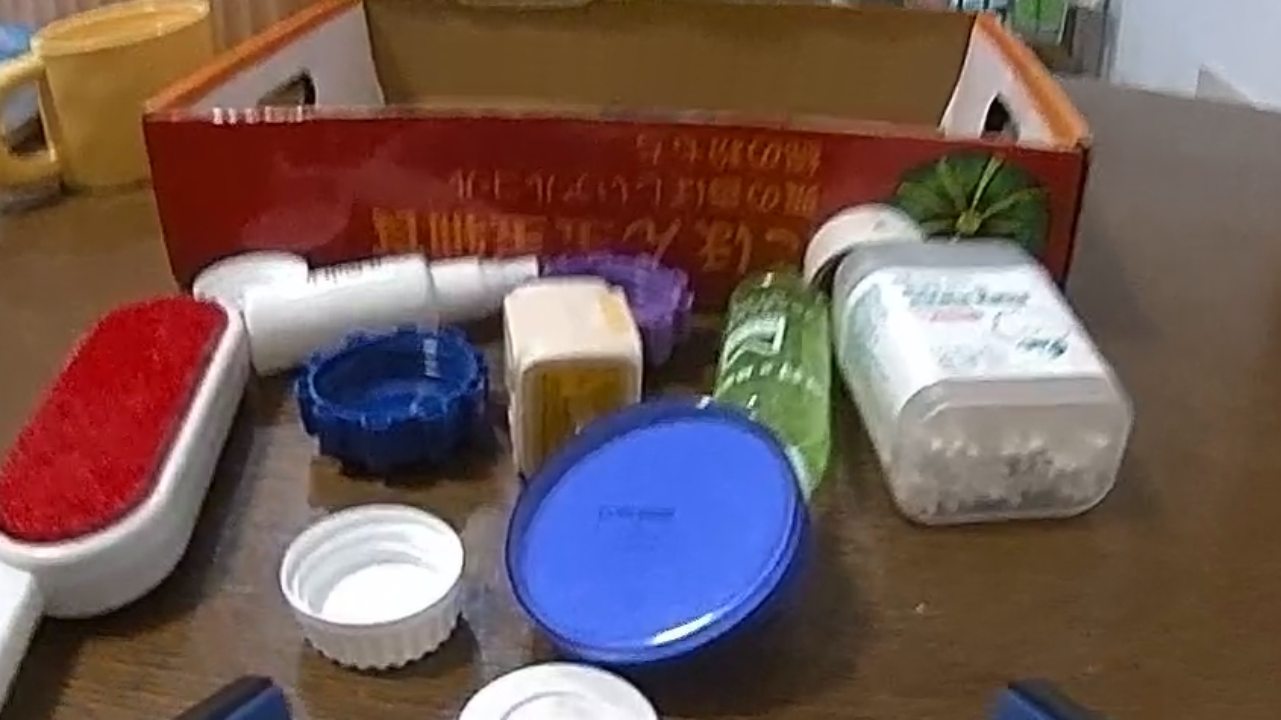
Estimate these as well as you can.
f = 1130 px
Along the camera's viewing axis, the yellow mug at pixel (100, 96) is 0.473 m out.
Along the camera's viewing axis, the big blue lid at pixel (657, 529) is 0.240 m out.
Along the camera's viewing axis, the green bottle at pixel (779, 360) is 0.294 m out.
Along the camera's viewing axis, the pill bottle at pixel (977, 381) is 0.268 m out.
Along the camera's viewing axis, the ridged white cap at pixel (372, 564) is 0.249 m out.
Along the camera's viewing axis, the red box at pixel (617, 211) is 0.362 m out.
